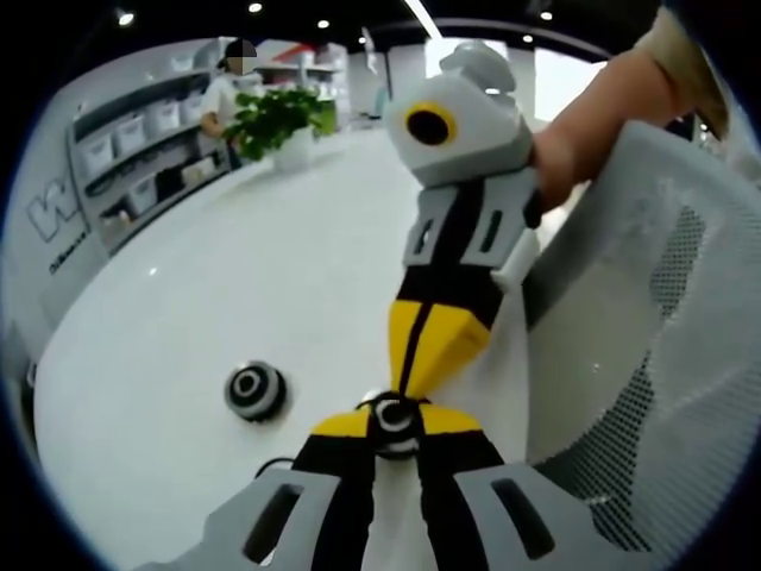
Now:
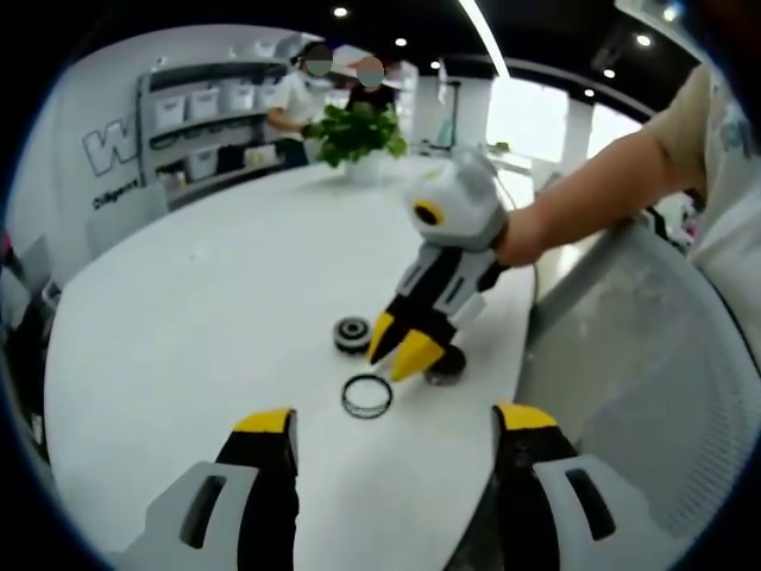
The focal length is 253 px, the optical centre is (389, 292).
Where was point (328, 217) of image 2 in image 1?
[248, 218]
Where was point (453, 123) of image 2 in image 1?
[389, 90]
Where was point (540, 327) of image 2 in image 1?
[542, 306]
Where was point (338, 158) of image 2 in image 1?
[260, 150]
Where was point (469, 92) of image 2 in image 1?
[401, 58]
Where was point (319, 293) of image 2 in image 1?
[223, 328]
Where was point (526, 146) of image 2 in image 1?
hidden
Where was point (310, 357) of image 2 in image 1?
[215, 433]
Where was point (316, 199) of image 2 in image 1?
[241, 200]
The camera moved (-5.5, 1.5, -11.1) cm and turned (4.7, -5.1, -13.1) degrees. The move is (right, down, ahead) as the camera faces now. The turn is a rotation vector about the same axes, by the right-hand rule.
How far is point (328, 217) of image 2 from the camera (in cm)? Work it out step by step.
Same point in image 1: (248, 218)
Lens distortion: too large to triangulate
Depth ≈ 56.3 cm
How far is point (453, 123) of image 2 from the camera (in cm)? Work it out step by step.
Same point in image 1: (389, 90)
Lens distortion: too large to triangulate
Depth ≈ 170.8 cm
